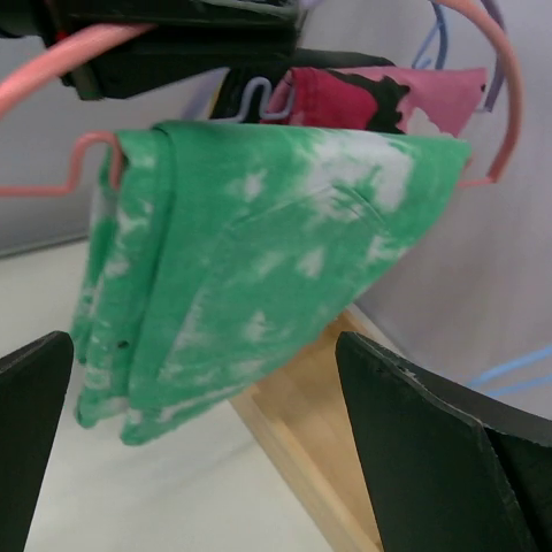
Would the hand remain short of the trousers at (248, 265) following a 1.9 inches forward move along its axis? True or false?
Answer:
True.
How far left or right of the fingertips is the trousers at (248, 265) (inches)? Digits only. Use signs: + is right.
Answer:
1.0
